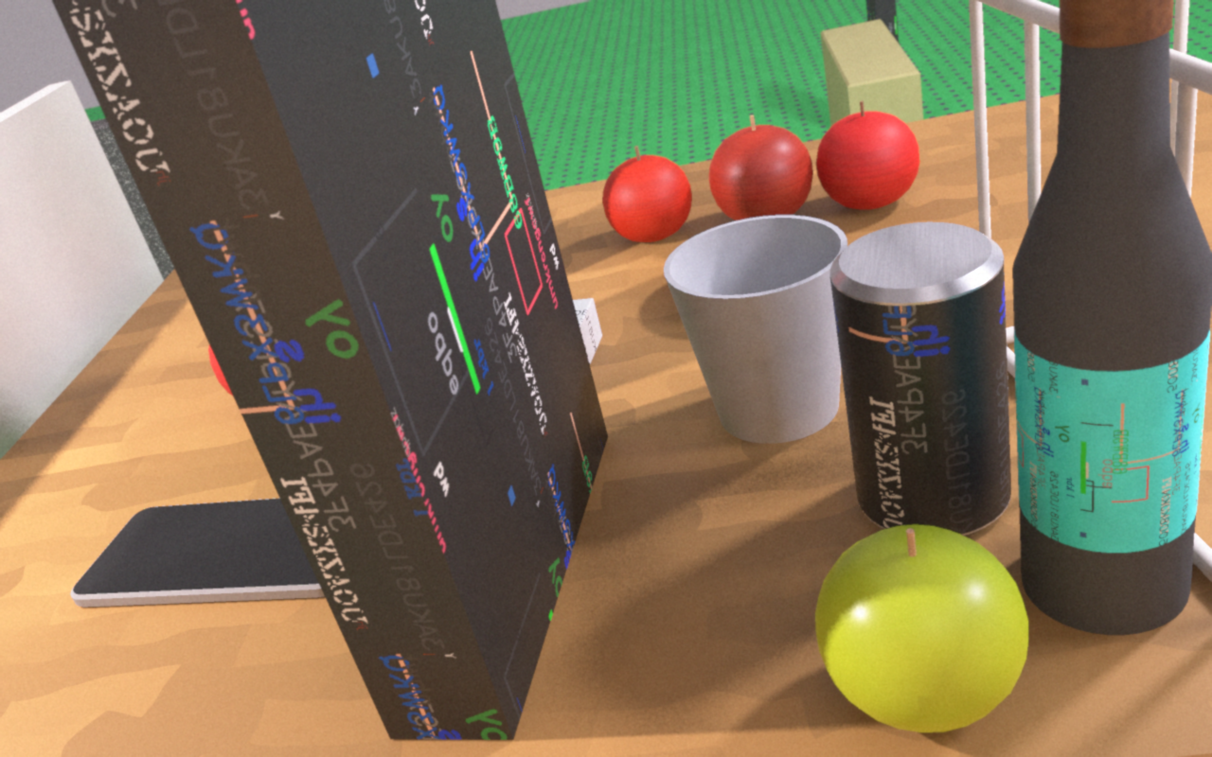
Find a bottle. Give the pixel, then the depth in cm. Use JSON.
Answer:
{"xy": [1111, 338], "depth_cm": 33.6}

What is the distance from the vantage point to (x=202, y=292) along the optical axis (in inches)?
12.96

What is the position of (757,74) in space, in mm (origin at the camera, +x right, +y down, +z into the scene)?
(463, -933, 3312)

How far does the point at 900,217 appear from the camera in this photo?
74.2cm

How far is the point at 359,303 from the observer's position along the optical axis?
12.87 inches

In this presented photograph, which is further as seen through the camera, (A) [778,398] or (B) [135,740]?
(A) [778,398]

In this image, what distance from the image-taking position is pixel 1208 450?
47.3cm

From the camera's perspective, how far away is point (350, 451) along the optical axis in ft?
1.157

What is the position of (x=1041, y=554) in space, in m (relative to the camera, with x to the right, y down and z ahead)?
(0.161, 0.065, 0.401)

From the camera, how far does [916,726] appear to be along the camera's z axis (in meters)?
0.358

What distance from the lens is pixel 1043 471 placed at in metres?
0.380

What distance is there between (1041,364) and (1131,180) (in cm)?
6.7

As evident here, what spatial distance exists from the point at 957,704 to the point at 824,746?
0.057m

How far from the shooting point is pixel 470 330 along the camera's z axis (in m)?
0.409

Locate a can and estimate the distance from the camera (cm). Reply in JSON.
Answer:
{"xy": [925, 375], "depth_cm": 41.5}

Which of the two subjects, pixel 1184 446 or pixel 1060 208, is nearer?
pixel 1060 208

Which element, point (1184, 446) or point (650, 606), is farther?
point (650, 606)

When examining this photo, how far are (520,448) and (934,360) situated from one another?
169mm

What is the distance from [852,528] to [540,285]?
7.00 inches
